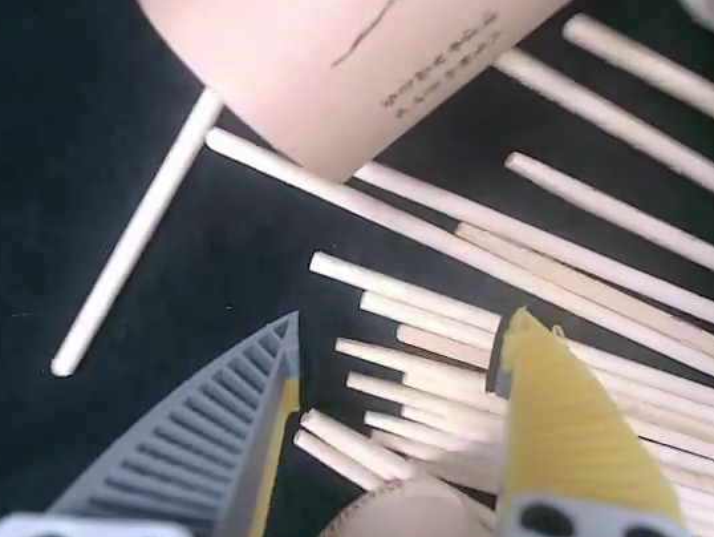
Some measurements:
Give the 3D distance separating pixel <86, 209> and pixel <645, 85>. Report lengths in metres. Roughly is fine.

About 0.16 m apart.

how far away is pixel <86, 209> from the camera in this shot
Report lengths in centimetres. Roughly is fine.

The camera is 17 cm from pixel <86, 209>.

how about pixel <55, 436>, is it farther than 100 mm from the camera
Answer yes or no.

Yes.

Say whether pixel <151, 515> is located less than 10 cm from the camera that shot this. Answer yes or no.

Yes.

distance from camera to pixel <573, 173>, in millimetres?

Close to 166 mm.

